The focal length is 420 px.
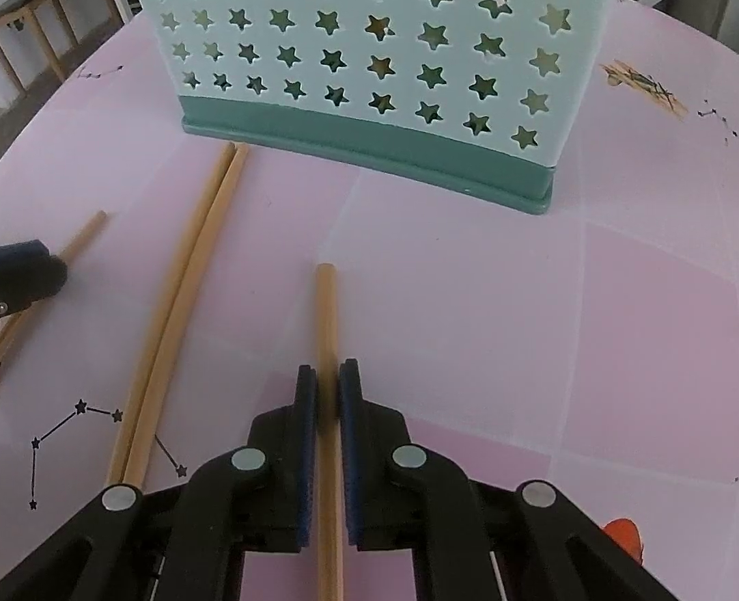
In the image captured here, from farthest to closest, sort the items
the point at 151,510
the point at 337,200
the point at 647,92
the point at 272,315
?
the point at 647,92, the point at 337,200, the point at 272,315, the point at 151,510

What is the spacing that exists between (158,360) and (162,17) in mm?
142

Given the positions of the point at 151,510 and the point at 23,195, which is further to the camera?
the point at 23,195

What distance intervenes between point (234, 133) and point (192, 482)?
0.163m

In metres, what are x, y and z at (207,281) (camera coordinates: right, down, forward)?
(-0.060, -0.007, 0.149)

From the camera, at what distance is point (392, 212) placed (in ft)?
0.536

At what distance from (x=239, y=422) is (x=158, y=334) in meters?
0.045

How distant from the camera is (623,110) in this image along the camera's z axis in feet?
0.662

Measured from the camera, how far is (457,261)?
0.502 ft

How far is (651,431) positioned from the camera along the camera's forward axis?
120 mm

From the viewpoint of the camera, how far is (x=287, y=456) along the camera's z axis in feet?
0.276

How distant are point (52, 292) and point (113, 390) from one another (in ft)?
0.186

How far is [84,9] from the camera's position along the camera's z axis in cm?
119.6

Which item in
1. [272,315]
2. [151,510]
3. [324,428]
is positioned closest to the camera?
[151,510]

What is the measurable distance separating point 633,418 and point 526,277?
0.217 feet

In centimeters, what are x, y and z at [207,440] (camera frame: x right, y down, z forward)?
(-5.0, 4.5, 12.2)

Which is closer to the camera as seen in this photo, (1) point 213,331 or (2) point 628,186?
(1) point 213,331

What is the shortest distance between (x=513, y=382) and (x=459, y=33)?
11.3 centimetres

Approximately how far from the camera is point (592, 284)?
0.485ft

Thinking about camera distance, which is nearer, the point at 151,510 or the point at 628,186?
the point at 151,510

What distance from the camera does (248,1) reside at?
119 mm

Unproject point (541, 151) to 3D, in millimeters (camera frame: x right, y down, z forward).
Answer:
(65, -53, 139)

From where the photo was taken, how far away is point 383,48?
0.409 feet
